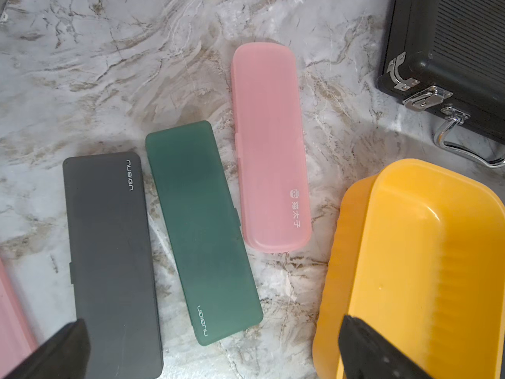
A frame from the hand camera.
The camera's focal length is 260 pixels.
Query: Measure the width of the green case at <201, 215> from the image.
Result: I'd say 2.8 in.
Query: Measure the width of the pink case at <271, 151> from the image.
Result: I'd say 3.0 in.
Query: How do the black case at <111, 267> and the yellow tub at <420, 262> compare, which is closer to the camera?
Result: The black case is closer.
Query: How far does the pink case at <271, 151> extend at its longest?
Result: Maybe 8.5 in.
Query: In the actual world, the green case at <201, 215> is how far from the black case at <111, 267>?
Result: It's about 3.6 in.
